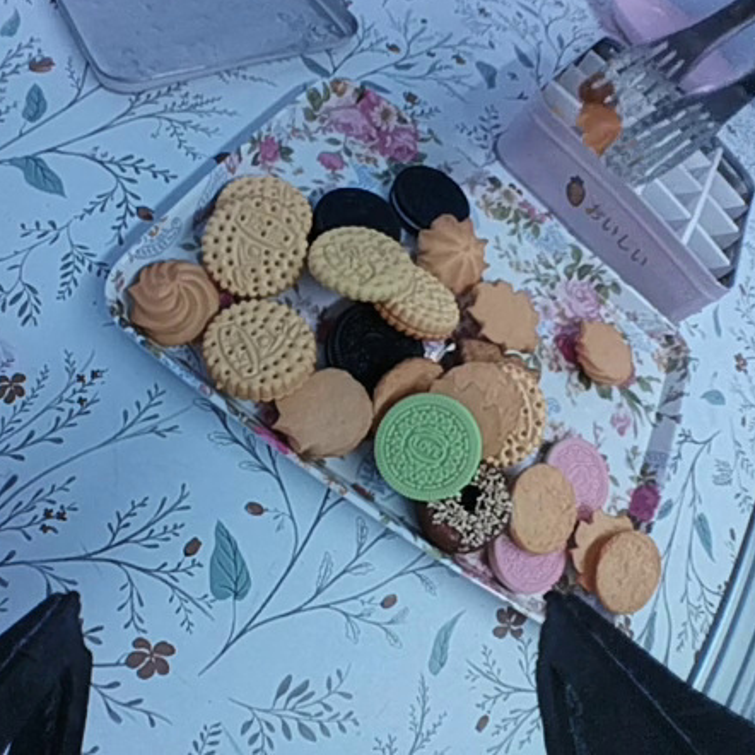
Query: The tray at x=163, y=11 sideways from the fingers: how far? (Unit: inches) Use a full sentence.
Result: Seen from the wrist camera, the tray at x=163, y=11 is offset from the fingertips by 3.9 inches left.
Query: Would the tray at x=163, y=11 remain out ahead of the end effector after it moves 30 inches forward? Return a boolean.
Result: False
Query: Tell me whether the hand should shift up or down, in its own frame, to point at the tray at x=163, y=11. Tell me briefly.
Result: It's up in the gripper's frame.
